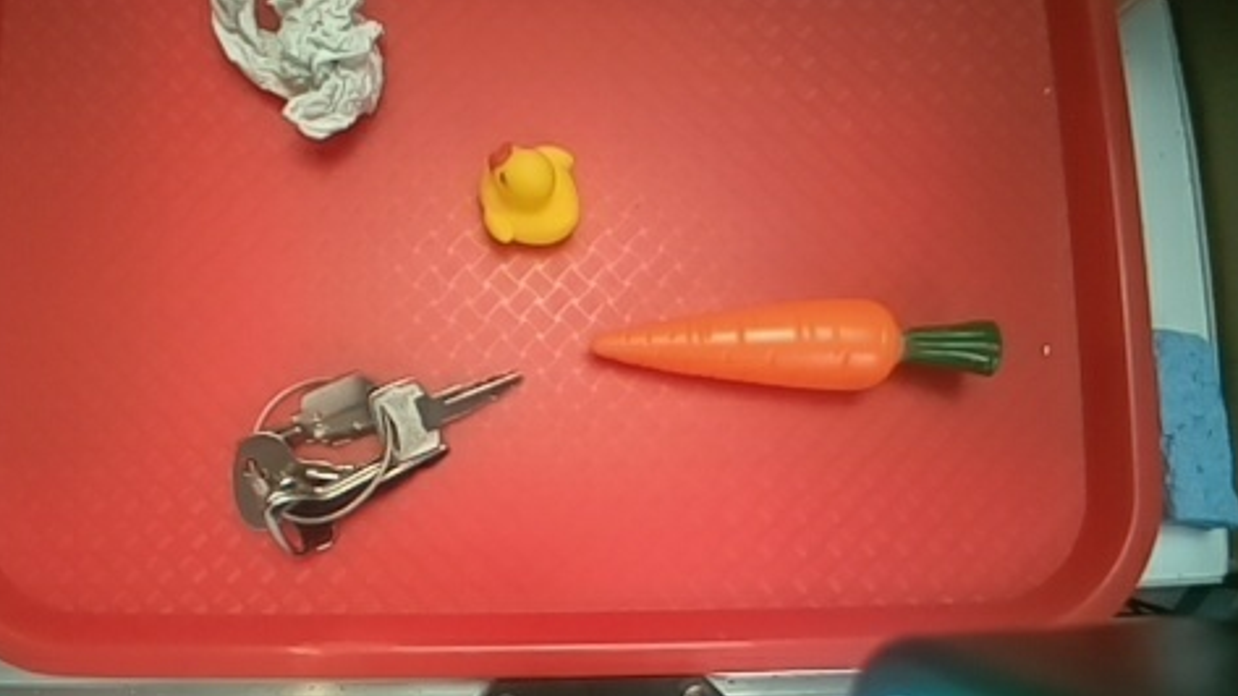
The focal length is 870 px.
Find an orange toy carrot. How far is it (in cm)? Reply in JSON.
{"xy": [786, 346], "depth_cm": 26.8}
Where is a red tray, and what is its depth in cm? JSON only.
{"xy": [786, 556], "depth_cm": 28.3}
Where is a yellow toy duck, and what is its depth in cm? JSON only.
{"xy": [532, 197], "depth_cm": 26.5}
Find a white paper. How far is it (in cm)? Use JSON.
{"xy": [294, 37], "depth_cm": 25.6}
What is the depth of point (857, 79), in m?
0.29
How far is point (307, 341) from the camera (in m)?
0.28
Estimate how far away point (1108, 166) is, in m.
0.28
